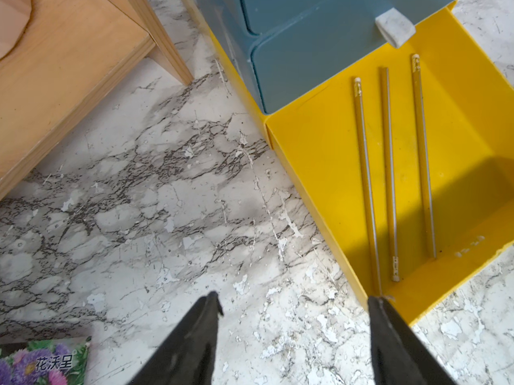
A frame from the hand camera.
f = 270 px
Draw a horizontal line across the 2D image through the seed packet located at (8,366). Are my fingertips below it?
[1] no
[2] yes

1

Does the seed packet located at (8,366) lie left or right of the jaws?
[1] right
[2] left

2

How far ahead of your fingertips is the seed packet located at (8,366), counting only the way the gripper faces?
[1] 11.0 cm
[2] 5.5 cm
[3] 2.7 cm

2

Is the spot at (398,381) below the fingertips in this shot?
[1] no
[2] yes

2

